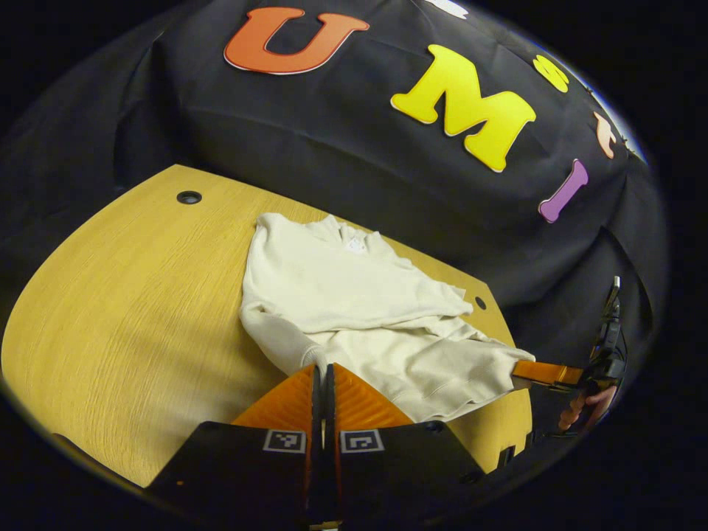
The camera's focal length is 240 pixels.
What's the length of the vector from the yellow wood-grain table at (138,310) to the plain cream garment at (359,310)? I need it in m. ~0.309 m
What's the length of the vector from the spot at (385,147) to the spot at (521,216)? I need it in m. ~0.477 m
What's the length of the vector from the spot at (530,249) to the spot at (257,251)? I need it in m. ~0.872 m
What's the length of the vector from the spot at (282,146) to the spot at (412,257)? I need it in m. ~0.442 m
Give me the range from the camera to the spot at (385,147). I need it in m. ~0.465 m
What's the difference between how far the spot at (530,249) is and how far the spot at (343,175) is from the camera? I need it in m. ~0.176 m
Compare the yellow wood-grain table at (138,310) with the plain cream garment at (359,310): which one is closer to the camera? the yellow wood-grain table
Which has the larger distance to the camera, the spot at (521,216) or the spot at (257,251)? the spot at (521,216)
